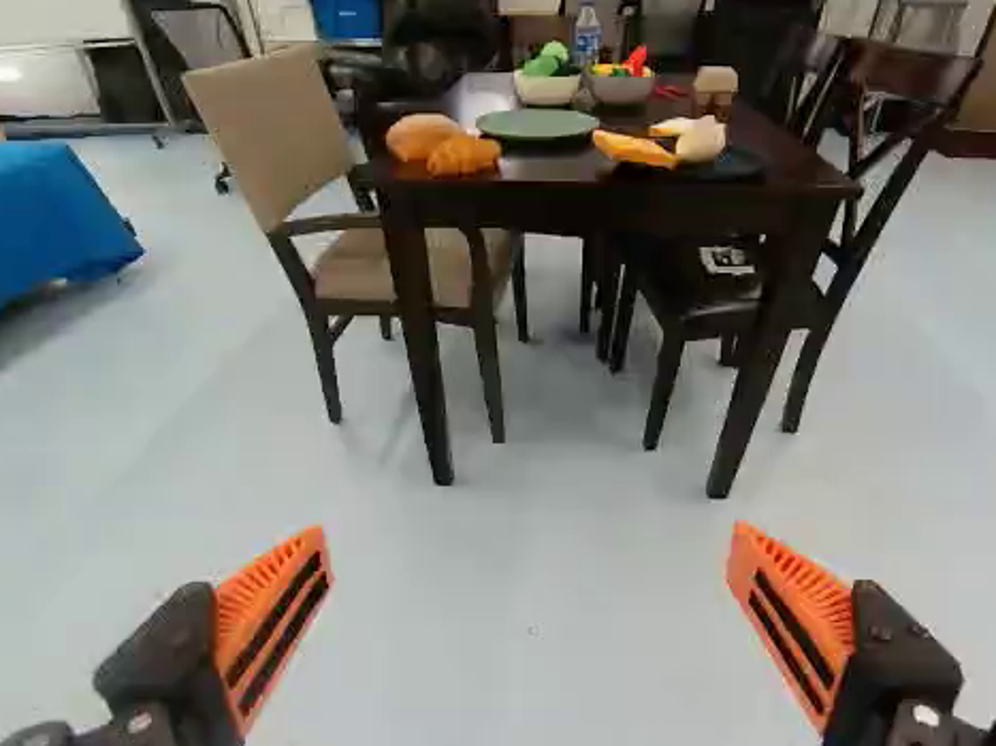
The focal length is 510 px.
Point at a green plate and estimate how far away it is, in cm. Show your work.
Location: (521, 124)
Opposite edges: (478, 125), (598, 125)
Size in the image = 598 - 478 = 120 px
Actual size ~ 23.7 cm
Distance from the camera = focal length * actual size / size in the image = 510 * 23.7 / 120 = 100.7 cm
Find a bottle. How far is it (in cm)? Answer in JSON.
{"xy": [587, 35], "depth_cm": 126.1}
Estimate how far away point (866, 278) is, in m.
2.172
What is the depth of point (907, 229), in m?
2.610
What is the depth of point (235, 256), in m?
2.345
